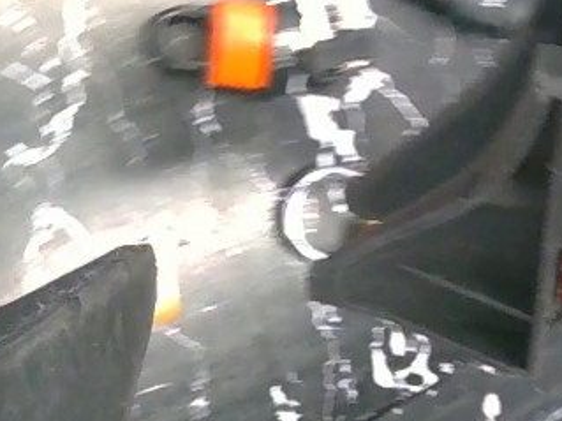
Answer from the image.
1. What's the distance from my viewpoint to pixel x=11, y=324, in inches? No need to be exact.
4 inches.
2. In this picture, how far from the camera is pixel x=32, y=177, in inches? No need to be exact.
14 inches.
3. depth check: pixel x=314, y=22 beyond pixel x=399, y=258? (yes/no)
Yes.
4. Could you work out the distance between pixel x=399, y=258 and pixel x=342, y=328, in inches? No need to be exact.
9 inches.
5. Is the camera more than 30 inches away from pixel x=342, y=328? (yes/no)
No.
